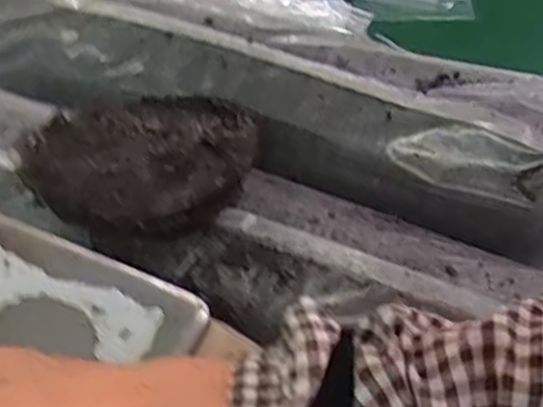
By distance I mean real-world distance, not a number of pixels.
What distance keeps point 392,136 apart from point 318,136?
7.2cm

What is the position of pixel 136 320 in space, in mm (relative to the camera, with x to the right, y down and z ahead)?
(-87, 75, 477)

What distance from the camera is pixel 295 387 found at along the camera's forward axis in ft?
1.04

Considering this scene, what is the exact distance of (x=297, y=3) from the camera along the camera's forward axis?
204.8cm

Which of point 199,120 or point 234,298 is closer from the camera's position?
point 234,298

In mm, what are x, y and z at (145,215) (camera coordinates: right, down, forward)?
(-104, 10, 608)

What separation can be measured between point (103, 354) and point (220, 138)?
0.27m

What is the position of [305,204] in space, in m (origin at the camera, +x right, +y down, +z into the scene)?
(0.032, 0.001, 0.677)

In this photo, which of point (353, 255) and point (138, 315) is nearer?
point (138, 315)

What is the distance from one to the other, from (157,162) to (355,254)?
0.19 metres

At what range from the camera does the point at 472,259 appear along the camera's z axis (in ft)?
2.12

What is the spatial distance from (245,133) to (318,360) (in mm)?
396

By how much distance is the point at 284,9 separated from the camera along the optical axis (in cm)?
203.2

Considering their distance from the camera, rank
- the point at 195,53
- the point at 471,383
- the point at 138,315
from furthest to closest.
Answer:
the point at 195,53 > the point at 138,315 > the point at 471,383

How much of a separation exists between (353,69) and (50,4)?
0.36 meters

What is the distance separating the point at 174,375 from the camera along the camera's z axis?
34.5 cm

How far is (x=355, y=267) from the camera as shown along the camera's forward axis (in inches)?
24.65

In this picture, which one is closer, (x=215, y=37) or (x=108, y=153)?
(x=108, y=153)

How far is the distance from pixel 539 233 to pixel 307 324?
16.20 inches

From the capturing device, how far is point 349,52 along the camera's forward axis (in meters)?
0.76

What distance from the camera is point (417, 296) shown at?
61.5 centimetres

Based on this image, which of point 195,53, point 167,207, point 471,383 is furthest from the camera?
point 195,53

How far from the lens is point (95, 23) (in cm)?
82.1
